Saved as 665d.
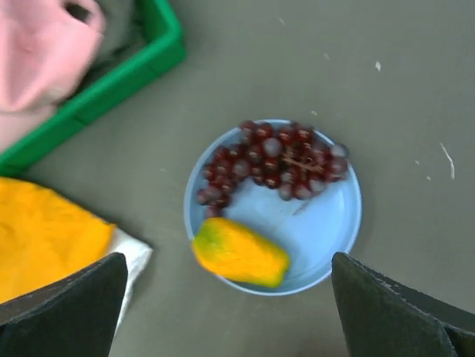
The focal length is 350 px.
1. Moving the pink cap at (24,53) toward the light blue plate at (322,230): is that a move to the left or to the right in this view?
Right
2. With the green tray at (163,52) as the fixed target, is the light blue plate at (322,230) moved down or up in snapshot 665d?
Up
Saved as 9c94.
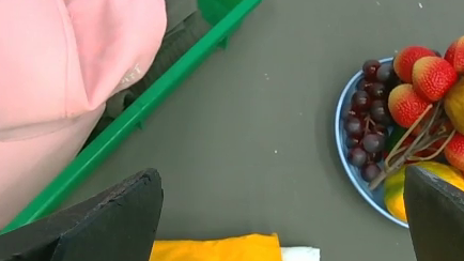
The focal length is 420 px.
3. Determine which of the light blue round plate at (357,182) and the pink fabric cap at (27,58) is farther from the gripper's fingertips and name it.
The light blue round plate
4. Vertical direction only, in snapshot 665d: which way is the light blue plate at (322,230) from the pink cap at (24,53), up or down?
Down
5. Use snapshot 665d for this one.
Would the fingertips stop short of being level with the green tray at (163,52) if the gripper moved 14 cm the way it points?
Yep
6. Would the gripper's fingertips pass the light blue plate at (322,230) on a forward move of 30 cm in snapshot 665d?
Yep
